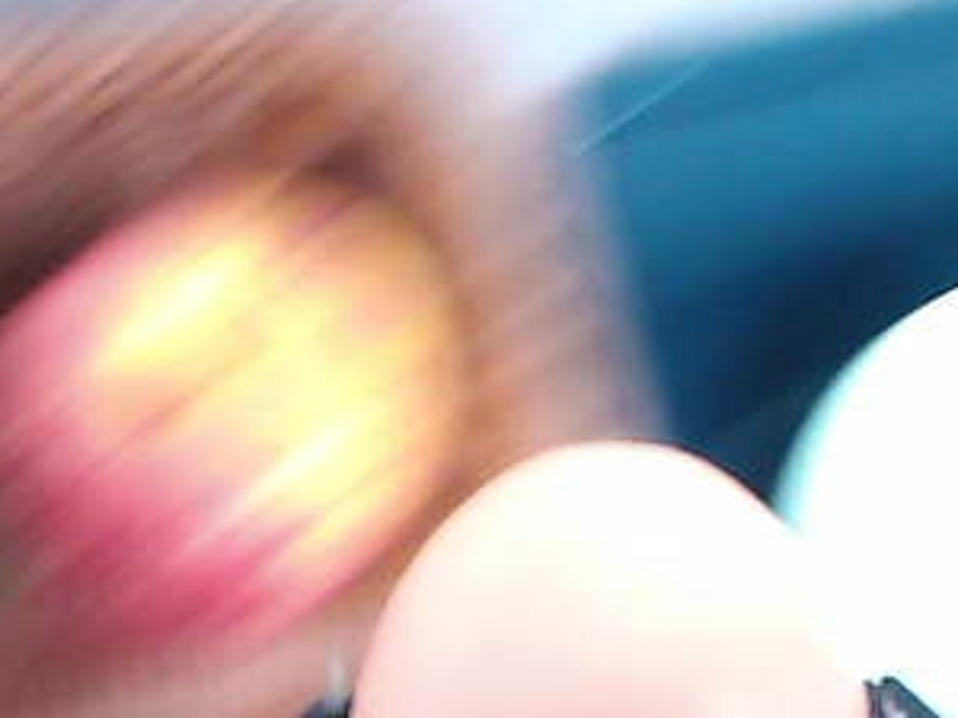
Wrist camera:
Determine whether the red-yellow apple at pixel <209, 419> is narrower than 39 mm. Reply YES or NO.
NO

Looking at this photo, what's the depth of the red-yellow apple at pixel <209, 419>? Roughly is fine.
About 232 mm.

